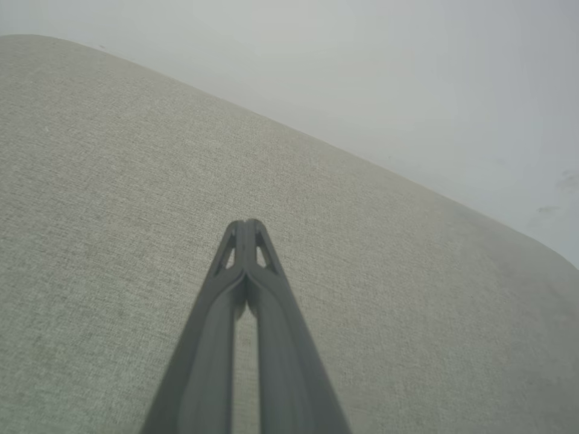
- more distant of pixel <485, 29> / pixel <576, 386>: pixel <485, 29>
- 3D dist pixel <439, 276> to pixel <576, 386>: 0.173 m
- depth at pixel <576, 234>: 0.841 m
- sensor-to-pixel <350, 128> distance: 0.676 m
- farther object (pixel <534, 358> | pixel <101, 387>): pixel <534, 358>
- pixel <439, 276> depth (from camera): 0.325 m
